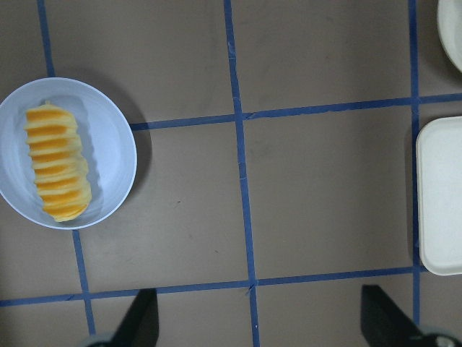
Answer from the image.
**Question:** the bread relative to the jaws, all three axes please
Use m.
**Answer:** 0.231 left; 0.037 up; 0.270 forward

